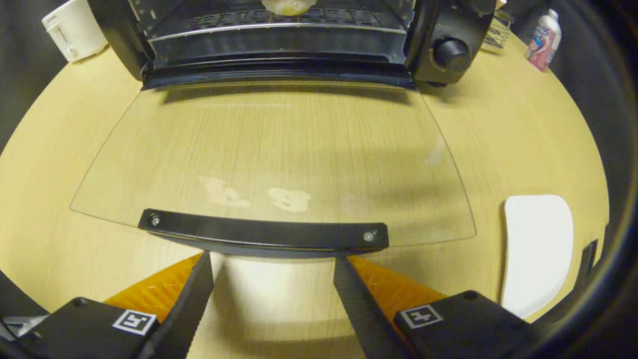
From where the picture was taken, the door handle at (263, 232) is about 13.9 cm away.
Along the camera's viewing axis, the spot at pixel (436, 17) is 13.8 cm out.
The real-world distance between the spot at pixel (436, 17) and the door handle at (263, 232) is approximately 21.6 cm.
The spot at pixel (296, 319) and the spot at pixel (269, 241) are 6.2 cm apart.
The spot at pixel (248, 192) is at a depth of 16.4 cm.
